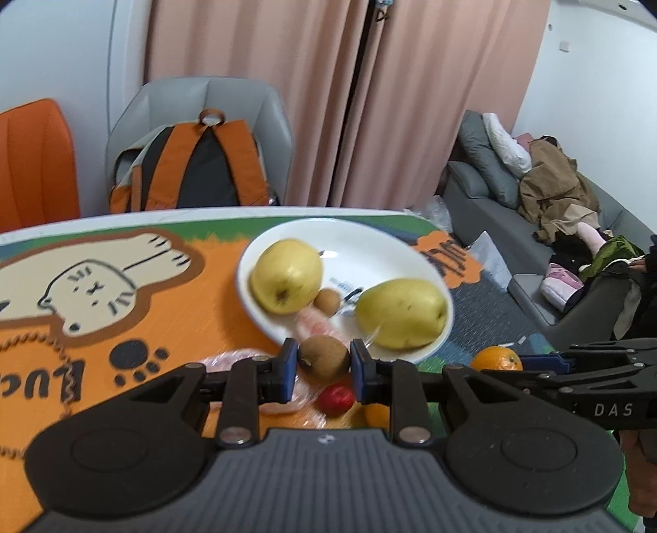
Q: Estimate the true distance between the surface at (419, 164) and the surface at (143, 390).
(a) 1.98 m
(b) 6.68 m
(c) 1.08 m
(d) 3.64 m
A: a
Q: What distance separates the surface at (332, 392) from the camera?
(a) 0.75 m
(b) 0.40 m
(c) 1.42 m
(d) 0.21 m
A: d
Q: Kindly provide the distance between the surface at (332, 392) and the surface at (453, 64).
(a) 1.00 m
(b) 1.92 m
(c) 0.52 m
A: b
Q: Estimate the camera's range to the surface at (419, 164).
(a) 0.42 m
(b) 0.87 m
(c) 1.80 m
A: c
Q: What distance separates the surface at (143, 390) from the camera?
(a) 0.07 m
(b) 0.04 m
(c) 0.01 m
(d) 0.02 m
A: a
